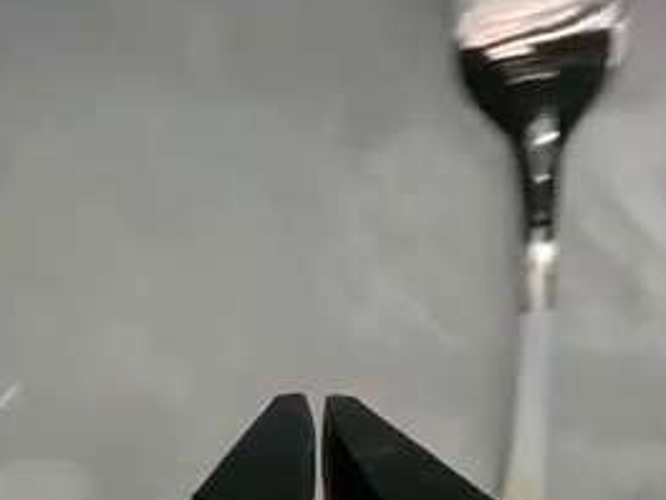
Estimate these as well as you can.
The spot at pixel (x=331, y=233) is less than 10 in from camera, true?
yes
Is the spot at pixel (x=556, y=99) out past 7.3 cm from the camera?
yes
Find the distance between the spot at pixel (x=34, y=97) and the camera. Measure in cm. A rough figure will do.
about 15 cm
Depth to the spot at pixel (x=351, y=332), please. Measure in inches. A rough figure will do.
about 7 in
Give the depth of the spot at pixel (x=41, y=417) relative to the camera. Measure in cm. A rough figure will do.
about 19 cm
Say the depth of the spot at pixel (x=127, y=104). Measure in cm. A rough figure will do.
about 15 cm
